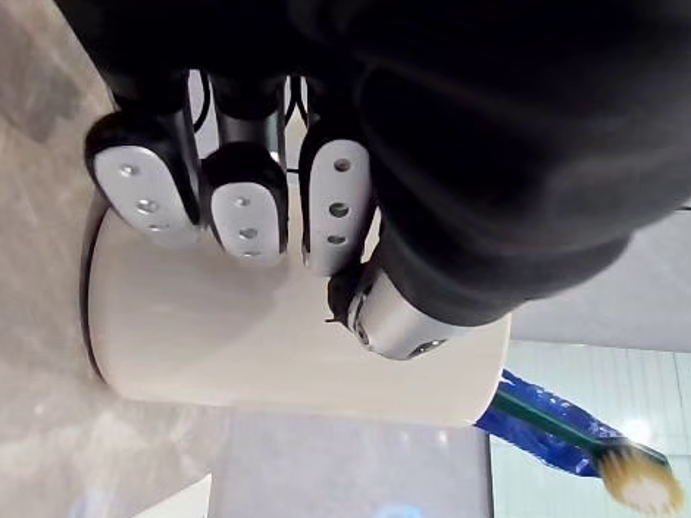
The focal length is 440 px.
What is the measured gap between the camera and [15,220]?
0.281 feet

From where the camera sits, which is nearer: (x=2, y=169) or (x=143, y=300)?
(x=2, y=169)

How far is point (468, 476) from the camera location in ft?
1.601

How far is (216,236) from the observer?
119 millimetres

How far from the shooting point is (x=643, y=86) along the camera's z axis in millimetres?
41

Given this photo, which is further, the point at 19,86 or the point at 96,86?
the point at 96,86

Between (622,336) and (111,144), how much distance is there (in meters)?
0.642

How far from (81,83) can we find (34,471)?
0.093 m

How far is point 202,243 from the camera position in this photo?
0.121 meters

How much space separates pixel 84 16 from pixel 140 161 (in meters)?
0.031

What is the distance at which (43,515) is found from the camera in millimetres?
103

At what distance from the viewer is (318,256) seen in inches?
4.66

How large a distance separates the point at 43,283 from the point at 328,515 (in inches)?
17.44

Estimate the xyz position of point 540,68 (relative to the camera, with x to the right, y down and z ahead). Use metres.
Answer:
(0.018, -0.017, 0.042)

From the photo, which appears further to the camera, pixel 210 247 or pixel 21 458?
pixel 210 247

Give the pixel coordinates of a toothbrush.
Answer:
(575, 434)

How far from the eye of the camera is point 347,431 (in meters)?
0.482

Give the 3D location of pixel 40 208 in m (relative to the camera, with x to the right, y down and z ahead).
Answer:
(-0.066, -0.011, 0.093)
